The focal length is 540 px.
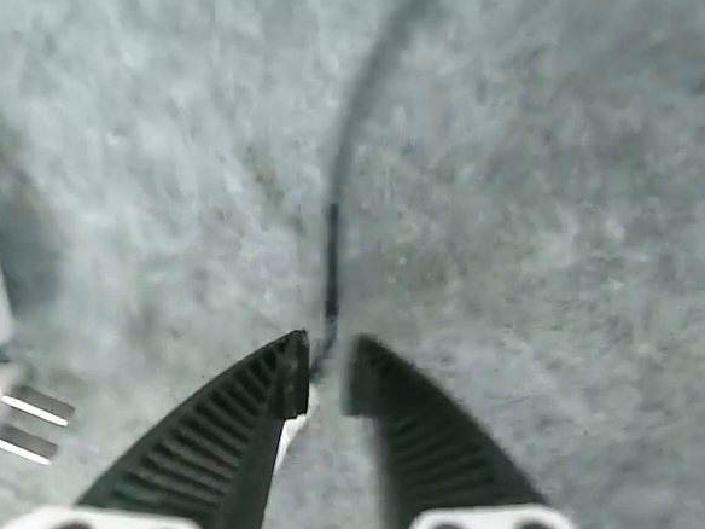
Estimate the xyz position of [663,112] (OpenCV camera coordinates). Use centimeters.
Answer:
(6.8, -3.3, 11.9)

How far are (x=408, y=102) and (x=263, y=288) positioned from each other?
0.05 metres

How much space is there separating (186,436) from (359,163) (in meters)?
0.07

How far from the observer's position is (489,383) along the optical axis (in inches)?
5.40

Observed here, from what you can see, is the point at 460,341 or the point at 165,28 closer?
the point at 165,28

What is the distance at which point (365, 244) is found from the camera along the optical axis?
127 millimetres

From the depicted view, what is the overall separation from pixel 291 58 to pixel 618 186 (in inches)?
3.07

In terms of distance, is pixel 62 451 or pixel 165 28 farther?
pixel 62 451

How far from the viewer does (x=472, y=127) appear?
12.0 centimetres

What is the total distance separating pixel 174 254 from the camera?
127 mm

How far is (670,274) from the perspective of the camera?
12.9 cm

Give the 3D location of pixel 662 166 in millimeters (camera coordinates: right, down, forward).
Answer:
(69, -22, 123)

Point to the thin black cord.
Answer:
[332,250]

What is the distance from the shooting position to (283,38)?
0.375 feet

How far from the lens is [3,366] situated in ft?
0.42

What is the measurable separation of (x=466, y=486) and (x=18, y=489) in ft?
0.41

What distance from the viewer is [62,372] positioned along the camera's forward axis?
13.4cm
